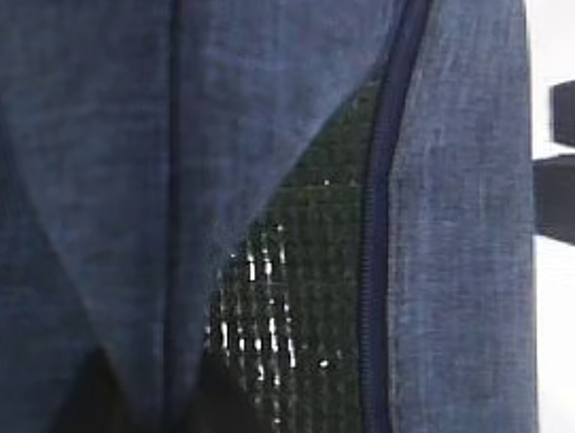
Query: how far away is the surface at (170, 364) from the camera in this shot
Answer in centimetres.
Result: 10.6 centimetres
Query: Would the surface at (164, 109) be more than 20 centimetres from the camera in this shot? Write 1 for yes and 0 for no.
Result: 0
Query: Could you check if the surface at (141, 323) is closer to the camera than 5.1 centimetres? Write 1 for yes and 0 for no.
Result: 0
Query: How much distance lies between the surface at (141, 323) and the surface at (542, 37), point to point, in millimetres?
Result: 411 millimetres
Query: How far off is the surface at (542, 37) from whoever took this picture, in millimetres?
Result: 487 millimetres
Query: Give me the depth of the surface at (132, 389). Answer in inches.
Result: 4.2 inches
